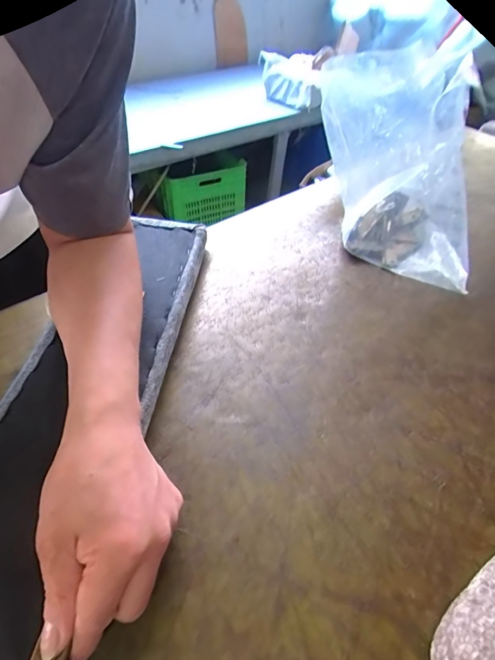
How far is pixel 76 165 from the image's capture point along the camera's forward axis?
28.0cm

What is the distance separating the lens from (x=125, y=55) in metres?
0.249

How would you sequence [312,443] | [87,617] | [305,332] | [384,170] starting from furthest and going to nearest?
[384,170] → [305,332] → [312,443] → [87,617]

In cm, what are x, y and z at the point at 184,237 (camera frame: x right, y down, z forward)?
(-8.3, -12.3, 48.3)

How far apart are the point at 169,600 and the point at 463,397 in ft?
1.056

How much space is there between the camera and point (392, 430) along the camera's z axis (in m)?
0.346

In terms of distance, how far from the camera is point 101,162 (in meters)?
0.292

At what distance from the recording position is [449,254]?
19.91 inches

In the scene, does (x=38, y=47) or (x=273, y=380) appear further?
(x=273, y=380)

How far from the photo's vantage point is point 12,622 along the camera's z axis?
0.222 metres

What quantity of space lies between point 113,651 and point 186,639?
4.8 centimetres

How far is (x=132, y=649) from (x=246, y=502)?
0.117 meters

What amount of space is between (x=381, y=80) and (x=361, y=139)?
6.3cm

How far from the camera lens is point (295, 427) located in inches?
13.39

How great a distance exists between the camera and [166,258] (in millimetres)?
454

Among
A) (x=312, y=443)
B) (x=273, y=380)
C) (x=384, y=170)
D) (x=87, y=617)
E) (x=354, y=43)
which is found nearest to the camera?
(x=87, y=617)

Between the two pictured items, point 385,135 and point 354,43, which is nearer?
point 385,135

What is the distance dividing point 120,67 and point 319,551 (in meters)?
0.381

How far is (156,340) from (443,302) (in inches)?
14.22

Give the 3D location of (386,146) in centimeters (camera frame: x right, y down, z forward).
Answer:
(17.4, -23.0, 45.6)

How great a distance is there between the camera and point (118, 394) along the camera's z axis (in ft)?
0.880

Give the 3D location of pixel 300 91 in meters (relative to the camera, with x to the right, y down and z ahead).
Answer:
(0.234, -1.046, 1.592)

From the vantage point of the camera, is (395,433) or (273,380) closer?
(395,433)
